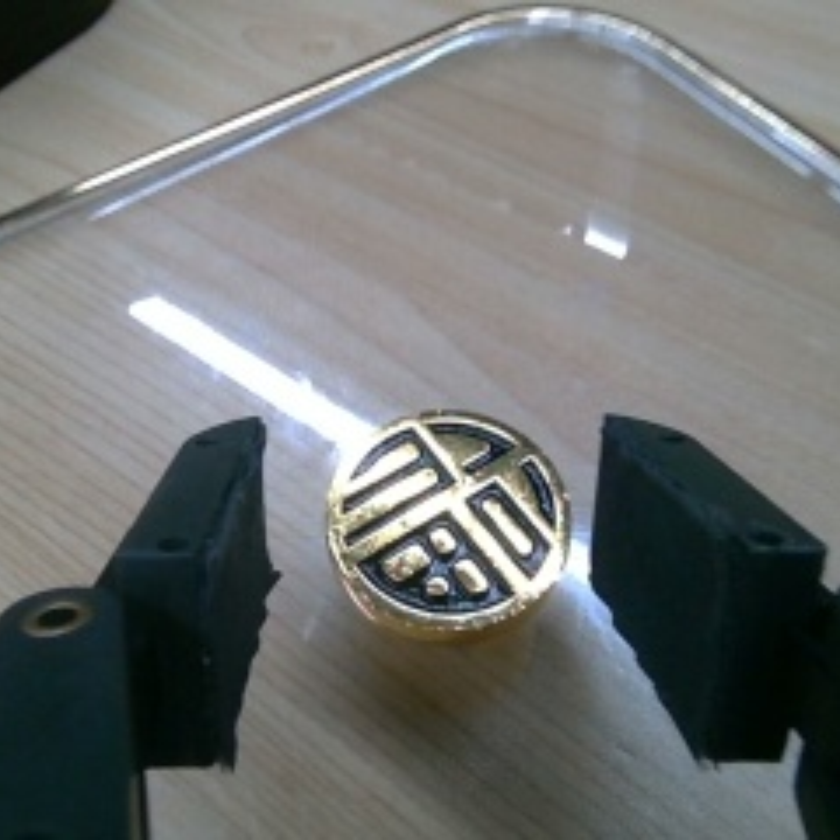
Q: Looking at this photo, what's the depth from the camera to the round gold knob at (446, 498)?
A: 10.3 cm
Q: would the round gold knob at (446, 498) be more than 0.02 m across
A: yes
